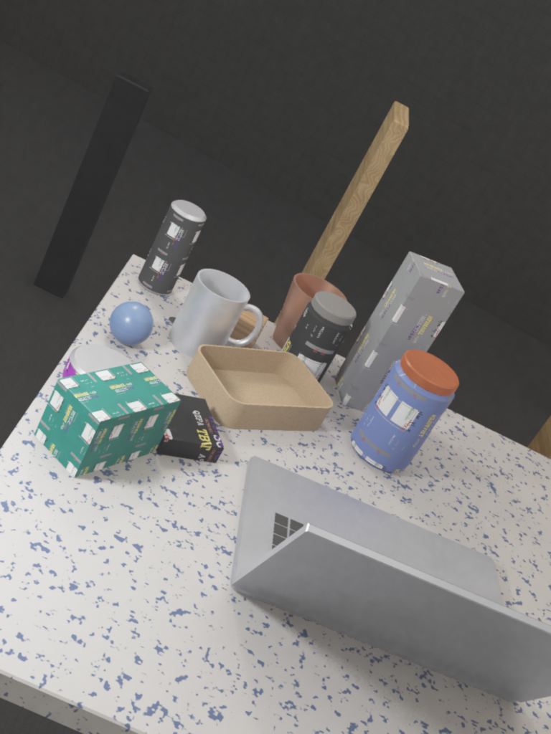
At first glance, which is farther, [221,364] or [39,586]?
[221,364]

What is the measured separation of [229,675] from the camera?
92.6 cm

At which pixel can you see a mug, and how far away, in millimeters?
[212, 313], 1325 millimeters

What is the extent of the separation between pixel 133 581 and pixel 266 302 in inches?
106.91

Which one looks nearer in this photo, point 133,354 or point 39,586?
point 39,586

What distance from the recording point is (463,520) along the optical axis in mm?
1334

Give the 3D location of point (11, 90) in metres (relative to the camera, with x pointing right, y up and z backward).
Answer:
(-1.095, 1.148, -4.195)

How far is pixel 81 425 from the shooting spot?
3.387ft

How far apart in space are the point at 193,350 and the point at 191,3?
3387mm

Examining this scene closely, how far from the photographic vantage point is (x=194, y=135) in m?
4.59

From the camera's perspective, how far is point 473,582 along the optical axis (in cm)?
120.5

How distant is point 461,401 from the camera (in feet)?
12.18

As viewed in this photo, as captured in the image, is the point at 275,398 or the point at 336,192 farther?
the point at 336,192

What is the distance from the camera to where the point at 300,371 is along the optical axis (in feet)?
4.59

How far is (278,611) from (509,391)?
310.2cm

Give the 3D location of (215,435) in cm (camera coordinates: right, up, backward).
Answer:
(-7.0, -8.0, -118.6)

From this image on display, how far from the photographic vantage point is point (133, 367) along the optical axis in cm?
112.4

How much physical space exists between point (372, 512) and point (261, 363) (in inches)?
11.02
